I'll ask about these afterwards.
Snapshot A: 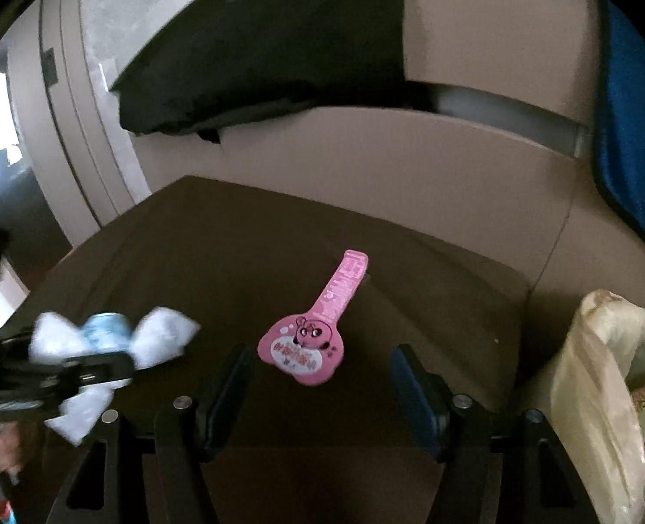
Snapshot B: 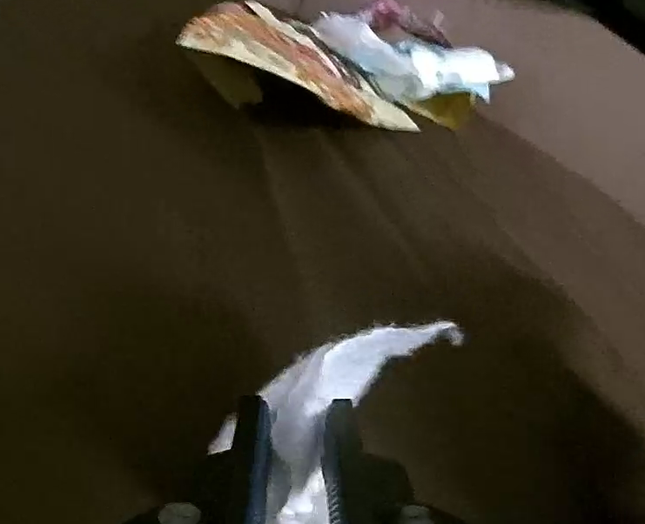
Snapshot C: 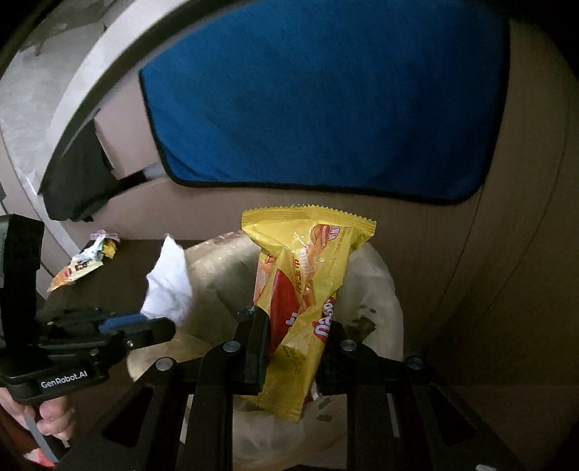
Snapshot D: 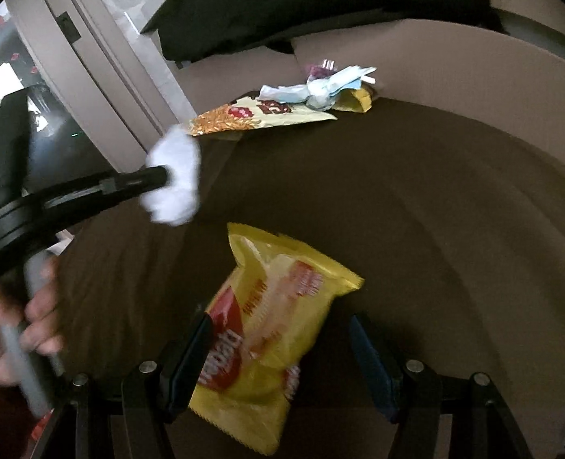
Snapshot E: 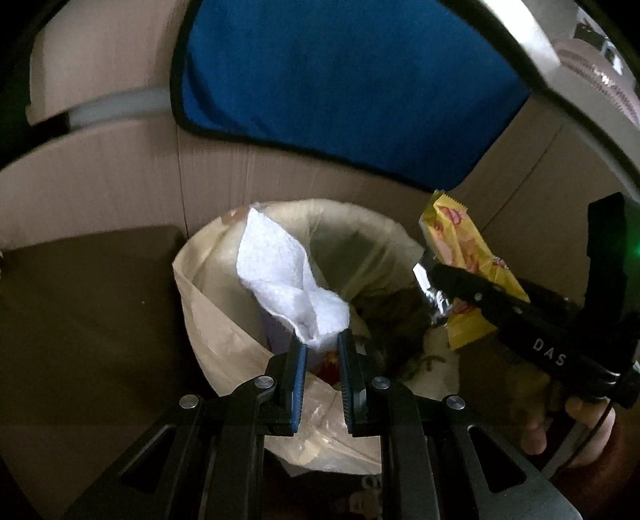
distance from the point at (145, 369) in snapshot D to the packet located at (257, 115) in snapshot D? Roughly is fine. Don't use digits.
Two hundred fifty-one millimetres
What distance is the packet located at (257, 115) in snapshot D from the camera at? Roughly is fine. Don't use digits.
Two hundred fifty millimetres
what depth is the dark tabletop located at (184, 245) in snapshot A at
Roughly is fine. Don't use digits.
Two hundred seventy-two millimetres
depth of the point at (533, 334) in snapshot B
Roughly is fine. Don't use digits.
Two hundred forty-four millimetres
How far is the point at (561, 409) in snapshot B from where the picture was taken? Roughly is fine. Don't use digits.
Two hundred nineteen millimetres
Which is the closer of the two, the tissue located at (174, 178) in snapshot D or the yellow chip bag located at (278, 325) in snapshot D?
The yellow chip bag
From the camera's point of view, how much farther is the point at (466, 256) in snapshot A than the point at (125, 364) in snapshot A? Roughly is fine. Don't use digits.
Ninety-five millimetres
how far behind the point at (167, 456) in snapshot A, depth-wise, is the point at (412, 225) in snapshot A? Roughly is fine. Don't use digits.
Two hundred ten millimetres
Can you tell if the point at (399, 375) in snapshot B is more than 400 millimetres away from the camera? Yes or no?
No
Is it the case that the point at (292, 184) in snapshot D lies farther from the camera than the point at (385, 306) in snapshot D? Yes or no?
Yes
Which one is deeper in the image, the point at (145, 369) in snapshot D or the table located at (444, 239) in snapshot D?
The table located at (444, 239) in snapshot D
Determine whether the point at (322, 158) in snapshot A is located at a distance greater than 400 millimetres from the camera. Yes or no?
No
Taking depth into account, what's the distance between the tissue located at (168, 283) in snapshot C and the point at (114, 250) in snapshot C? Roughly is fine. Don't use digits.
Three hundred ninety-six millimetres
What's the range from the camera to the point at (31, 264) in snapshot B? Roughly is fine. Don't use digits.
One hundred sixty-two millimetres
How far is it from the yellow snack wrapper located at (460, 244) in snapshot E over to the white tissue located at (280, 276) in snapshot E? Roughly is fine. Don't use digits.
One hundred twenty-seven millimetres
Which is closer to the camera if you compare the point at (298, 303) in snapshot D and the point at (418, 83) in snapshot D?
The point at (298, 303) in snapshot D
